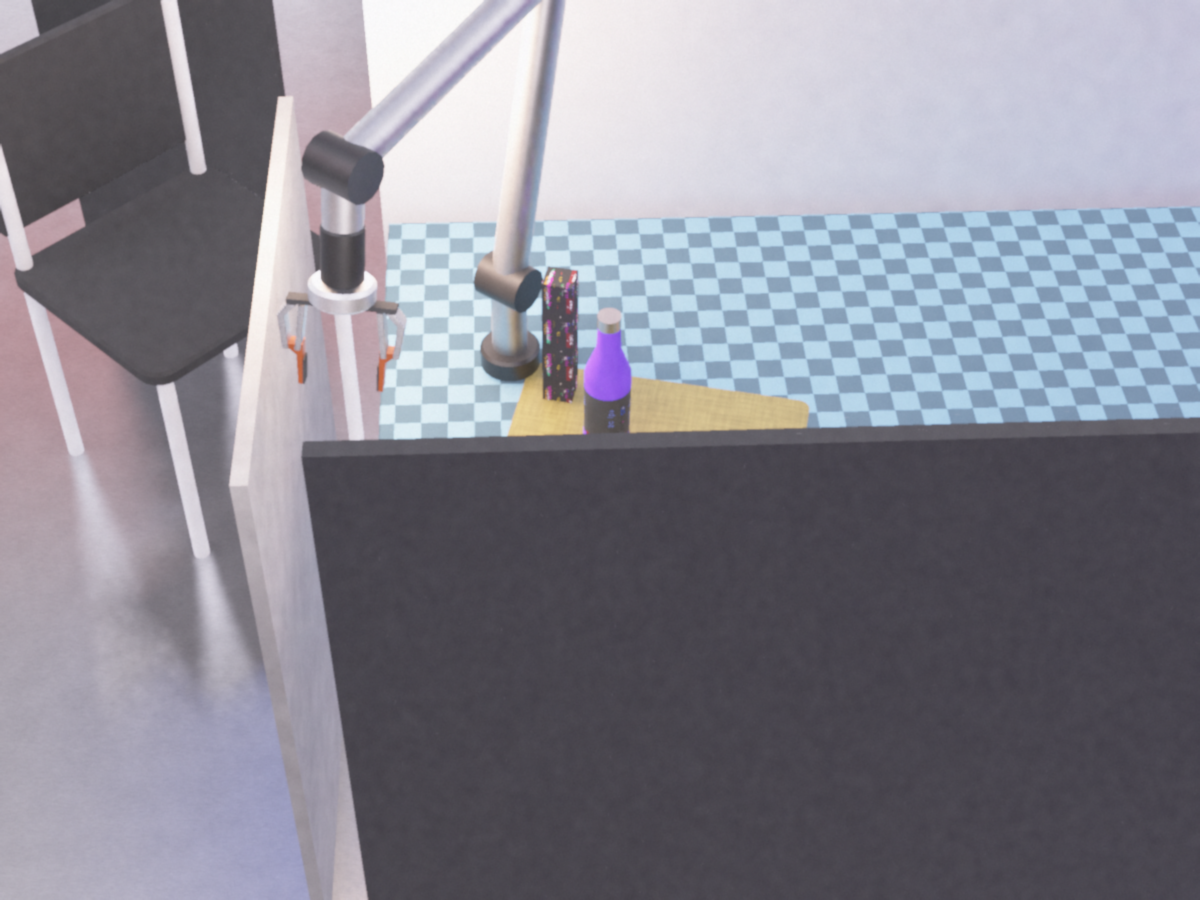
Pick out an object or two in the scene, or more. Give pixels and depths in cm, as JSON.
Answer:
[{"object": "bottle", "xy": [607, 379], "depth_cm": 221.8}]

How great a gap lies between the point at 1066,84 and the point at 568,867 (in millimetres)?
1346

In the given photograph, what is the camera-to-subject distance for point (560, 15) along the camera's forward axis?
6.967ft

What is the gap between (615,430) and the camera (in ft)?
7.48

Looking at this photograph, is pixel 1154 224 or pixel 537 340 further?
pixel 1154 224

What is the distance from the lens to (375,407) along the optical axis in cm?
349.9

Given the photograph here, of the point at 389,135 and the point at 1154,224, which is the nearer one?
the point at 389,135

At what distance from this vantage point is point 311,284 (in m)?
2.04

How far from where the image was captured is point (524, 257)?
230.9 cm

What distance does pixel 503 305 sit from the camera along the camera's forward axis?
2.35 meters

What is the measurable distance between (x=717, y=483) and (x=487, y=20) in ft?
2.32

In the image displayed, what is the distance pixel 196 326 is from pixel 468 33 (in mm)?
1115

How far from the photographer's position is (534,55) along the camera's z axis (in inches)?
84.37

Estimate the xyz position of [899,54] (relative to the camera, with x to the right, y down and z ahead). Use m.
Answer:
(0.428, -0.565, 2.528)

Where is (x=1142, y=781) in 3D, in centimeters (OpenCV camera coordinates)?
(61.8, 37.8, 201.7)

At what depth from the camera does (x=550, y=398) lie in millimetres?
2400

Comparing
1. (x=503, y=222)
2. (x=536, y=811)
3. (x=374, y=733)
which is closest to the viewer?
(x=374, y=733)

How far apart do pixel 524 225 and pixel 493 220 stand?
1.423 ft
